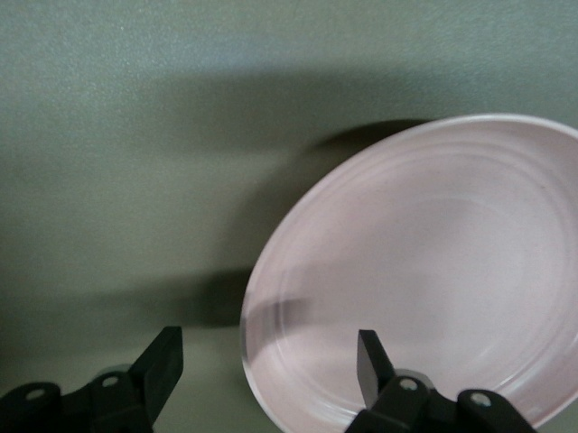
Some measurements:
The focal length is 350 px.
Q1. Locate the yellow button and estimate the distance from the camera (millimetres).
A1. This photo doesn't show any yellow button.

